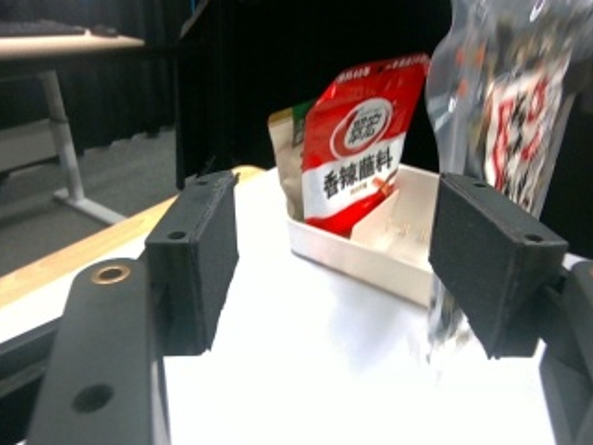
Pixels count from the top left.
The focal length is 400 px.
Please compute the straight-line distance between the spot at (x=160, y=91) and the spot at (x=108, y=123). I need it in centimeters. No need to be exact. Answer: Roughly 41 centimeters in a straight line.
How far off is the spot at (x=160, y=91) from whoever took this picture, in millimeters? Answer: The depth is 2641 millimeters.
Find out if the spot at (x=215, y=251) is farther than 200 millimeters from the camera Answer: No
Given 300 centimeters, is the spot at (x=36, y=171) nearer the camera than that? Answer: Yes
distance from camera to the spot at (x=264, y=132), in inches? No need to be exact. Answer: Somewhere near 59 inches.
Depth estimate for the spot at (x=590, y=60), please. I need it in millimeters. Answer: The camera is 224 millimeters from the spot at (x=590, y=60).
